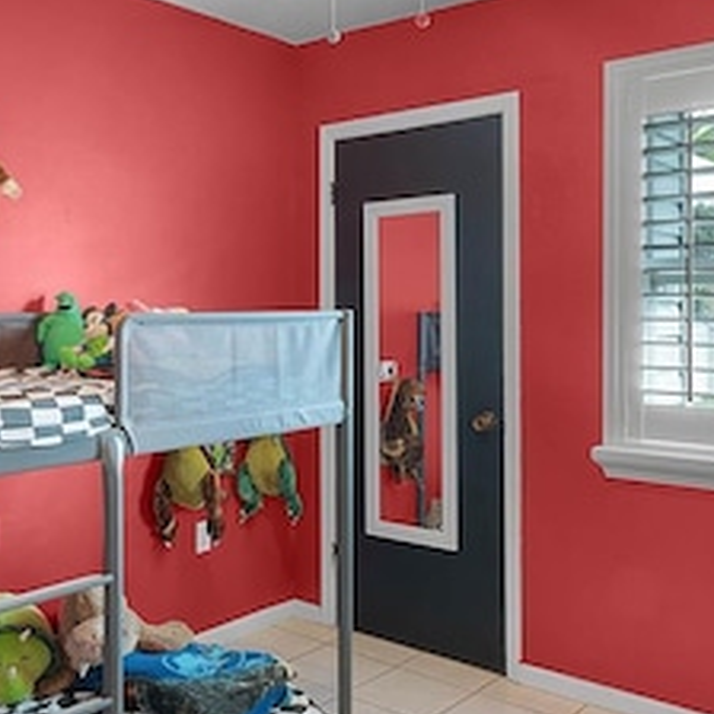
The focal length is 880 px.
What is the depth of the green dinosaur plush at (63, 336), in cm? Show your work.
Edges: (60, 292), (60, 370)
Real size ≈ 24.3 cm
Size in pixels = 370 - 292 = 78 px
Distance = focal length * real size / size in pixels = 880 * 24.3 / 78 = 274.2 cm
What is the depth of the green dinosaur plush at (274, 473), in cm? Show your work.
Edges: (285, 437), (285, 514)
Real size ≈ 32.6 cm
Size in pixels = 514 - 437 = 77 px
Distance = focal length * real size / size in pixels = 880 * 32.6 / 77 = 372.6 cm
